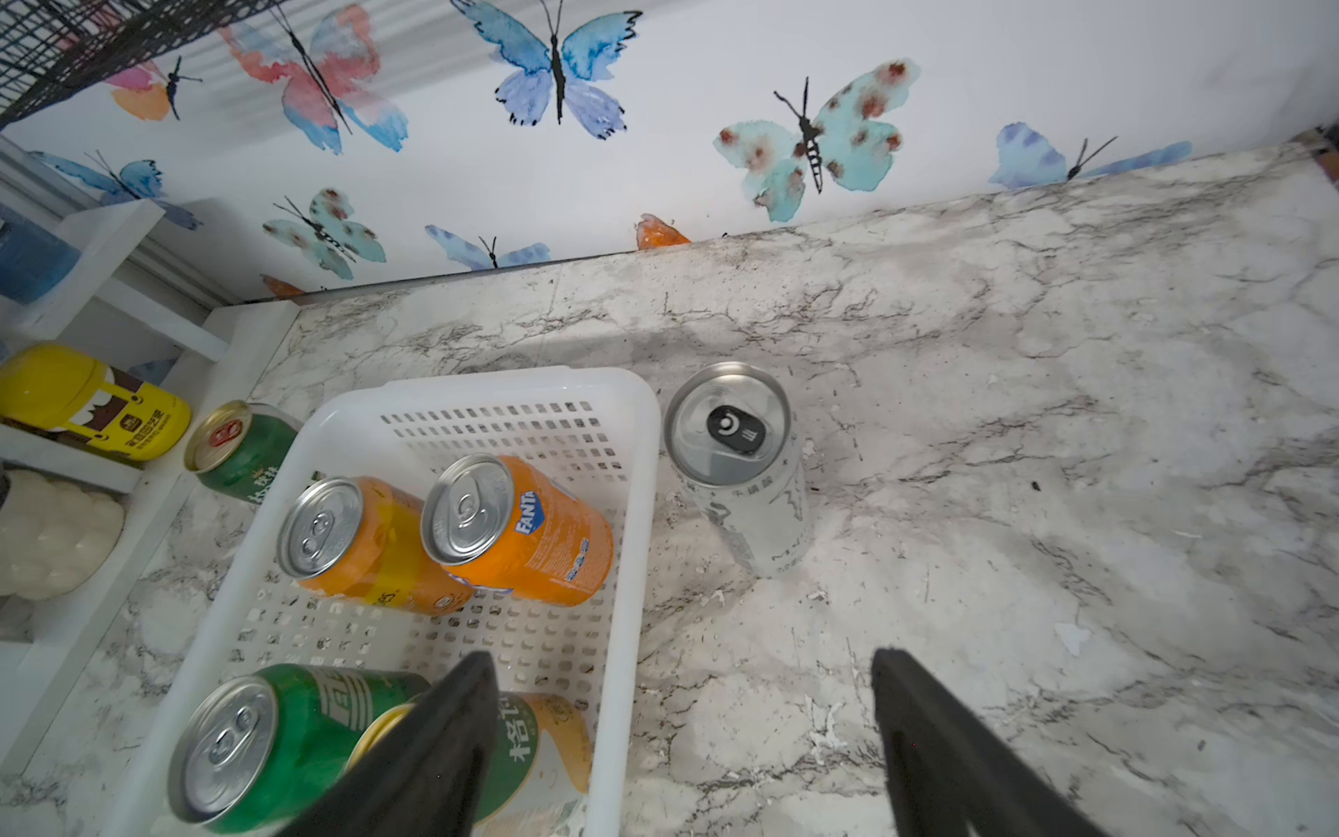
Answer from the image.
Query: What's the physical length of the orange can located at [518, 538] (cm)?
Result: ~11.6 cm.
Query: Work out whether the dark green can located at [244, 437] or the orange can located at [518, 538] is the more distant one.
Result: The dark green can.
Query: Using depth, how far is the silver can located at [732, 434] from the white basket located at [579, 420] (cm)?
Result: ~13.7 cm.
